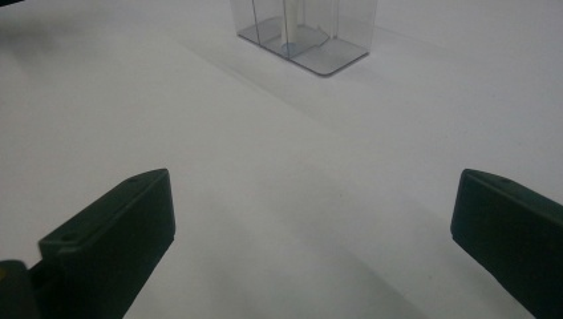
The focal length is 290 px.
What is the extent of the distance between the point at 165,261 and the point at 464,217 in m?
0.118

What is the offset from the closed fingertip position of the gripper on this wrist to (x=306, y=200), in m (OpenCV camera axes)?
(0.004, 0.014, 0.035)

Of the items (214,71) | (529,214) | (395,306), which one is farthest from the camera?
(214,71)

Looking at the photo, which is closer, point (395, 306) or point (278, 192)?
point (395, 306)

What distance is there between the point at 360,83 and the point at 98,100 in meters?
0.204

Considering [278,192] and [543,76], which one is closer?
[278,192]

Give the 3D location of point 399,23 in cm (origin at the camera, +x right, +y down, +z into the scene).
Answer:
(11.8, -13.6, 28.7)

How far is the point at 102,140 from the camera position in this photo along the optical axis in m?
0.191

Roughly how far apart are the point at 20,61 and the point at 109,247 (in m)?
0.337

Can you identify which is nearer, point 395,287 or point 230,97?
point 395,287

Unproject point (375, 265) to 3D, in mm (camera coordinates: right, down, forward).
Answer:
(40, 45, 122)

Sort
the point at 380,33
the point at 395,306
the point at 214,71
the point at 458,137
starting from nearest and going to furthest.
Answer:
the point at 395,306 < the point at 458,137 < the point at 214,71 < the point at 380,33

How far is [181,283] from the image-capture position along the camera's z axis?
0.121m

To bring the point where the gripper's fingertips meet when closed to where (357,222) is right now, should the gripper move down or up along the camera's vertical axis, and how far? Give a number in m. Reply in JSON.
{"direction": "down", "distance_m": 0.023}

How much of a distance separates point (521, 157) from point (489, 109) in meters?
0.044

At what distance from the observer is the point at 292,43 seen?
231 mm

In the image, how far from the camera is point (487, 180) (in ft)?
0.256

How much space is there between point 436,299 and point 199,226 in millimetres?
106

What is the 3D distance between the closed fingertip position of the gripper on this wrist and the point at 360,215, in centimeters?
4.5

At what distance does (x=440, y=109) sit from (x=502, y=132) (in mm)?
37

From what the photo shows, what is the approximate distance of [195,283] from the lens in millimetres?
121

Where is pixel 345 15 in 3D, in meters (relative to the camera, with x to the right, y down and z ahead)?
(0.045, -0.100, 0.201)

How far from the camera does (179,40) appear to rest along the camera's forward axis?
29.4cm

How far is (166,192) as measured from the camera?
0.084 meters

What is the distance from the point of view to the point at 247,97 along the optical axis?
0.214 metres

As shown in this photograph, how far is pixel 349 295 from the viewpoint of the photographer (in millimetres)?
114

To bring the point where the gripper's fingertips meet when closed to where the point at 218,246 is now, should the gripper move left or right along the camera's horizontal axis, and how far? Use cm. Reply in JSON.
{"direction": "left", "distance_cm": 3.8}
